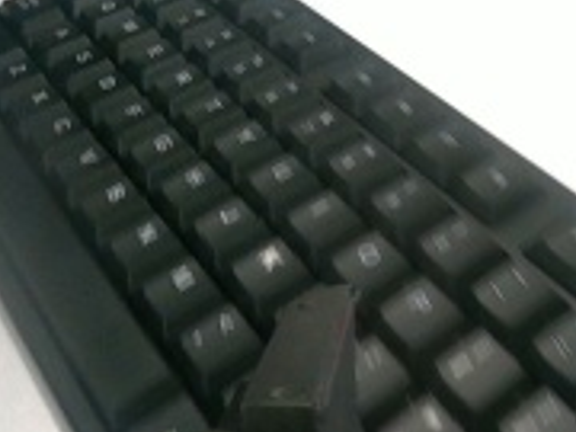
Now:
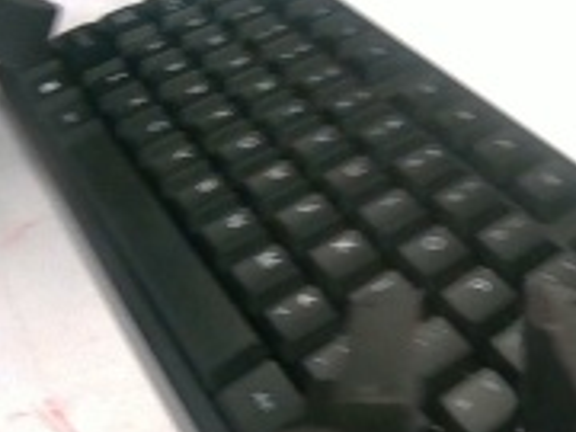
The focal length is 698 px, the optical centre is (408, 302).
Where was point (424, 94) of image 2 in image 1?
[359, 84]
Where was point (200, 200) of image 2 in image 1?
[108, 209]
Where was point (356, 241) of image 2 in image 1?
[283, 254]
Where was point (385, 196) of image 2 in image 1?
[316, 201]
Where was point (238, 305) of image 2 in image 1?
[149, 333]
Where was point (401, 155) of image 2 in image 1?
[334, 153]
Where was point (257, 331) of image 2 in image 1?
[171, 363]
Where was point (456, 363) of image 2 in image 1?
[393, 395]
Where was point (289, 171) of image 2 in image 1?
[209, 174]
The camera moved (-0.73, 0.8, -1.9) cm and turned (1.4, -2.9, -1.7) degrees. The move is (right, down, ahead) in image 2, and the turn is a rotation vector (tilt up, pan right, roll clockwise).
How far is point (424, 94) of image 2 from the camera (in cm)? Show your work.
In image 1: (359, 84)
Lens distortion: small
With the camera's turn undone = (359, 84) rotated by (-1.4, 2.9, 1.7) degrees = (401, 102)
Disparity in x = 401 - 424 = -23 px
Pixels from centre = 401 - 408 = -7 px
Depth = (focal length * move right - pixels from centre * move ahead) / disparity = (698 * (-0.73) - (-7) * (-1.9)) / (-23) = (-509.54 - 13.3) / (-23) = -522.84 / (-23) = 22.7 cm
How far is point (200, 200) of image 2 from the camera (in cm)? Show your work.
In image 1: (108, 209)
Lens distortion: small
With the camera's turn undone = (108, 209) rotated by (-1.4, 2.9, 1.7) degrees = (152, 220)
Disparity in x = 152 - 200 = -48 px
Pixels from centre = 152 - 408 = -256 px
Depth = (focal length * move right - pixels from centre * move ahead) / disparity = (698 * (-0.73) - (-256) * (-1.9)) / (-48) = (-509.54 - 486.4) / (-48) = -995.94 / (-48) = 20.7 cm
